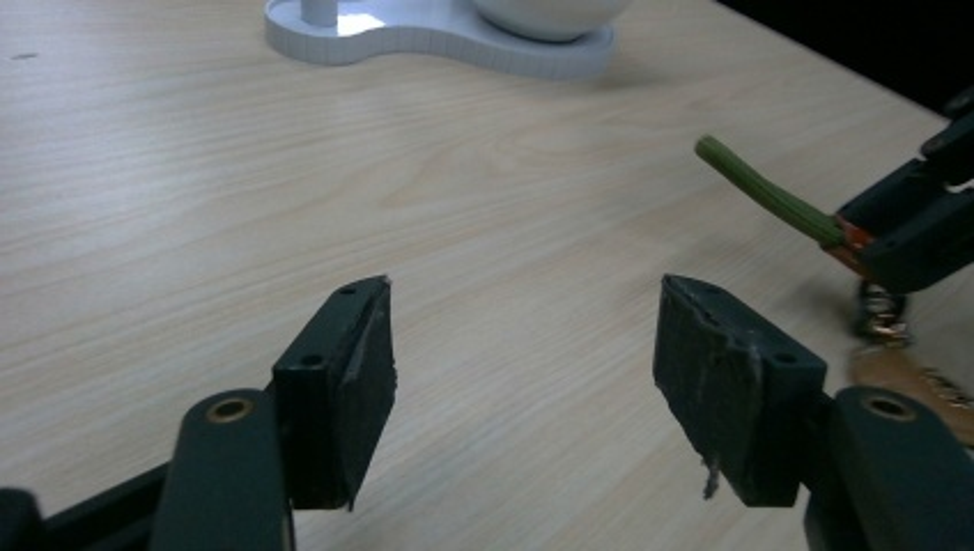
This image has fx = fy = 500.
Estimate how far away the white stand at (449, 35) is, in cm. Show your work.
Physical size ~ 22.1 cm
Edges: (266, 23), (612, 46)
Apparent size = sqrt((612 - 266)**2 + (46 - 23)**2) = 347 px
Depth = focal length * physical size / apparent size = 500 * 22.1 / 347 = 31.8 cm
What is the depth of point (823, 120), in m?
0.38
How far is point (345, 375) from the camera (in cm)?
7.3
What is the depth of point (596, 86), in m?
0.33
